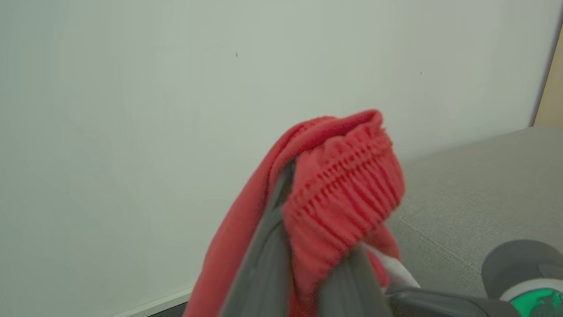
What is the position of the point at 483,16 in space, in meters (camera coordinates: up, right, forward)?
(0.453, 0.641, 0.851)

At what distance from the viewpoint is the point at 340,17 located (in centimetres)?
64.3

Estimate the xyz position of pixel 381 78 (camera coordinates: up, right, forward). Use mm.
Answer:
(216, 272, 759)

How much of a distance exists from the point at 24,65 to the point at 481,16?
1141 mm

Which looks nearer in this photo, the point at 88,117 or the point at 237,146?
the point at 88,117

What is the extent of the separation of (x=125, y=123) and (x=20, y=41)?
18.2 centimetres

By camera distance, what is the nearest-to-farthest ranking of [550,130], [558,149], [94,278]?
[94,278] < [558,149] < [550,130]

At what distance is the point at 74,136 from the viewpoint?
50.0 cm

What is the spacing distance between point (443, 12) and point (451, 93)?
0.862 ft

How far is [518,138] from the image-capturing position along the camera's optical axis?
2.834 feet

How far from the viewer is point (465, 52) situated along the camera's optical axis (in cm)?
87.3

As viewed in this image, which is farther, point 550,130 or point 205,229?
point 550,130

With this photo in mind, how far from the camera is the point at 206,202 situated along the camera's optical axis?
65.3 cm

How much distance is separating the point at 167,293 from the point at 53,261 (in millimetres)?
239

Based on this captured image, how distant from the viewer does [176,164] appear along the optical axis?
594 millimetres

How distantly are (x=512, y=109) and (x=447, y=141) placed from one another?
0.439 metres

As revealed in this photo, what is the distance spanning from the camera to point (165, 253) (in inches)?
25.48

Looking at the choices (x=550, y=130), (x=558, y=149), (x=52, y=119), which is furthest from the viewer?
(x=550, y=130)

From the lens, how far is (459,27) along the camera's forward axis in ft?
2.688

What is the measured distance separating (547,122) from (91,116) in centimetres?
150.8

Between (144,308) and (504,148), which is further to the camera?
(504,148)

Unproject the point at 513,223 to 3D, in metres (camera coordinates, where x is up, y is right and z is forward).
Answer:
(-0.113, 0.397, 0.460)

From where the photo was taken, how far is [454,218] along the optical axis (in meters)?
0.495
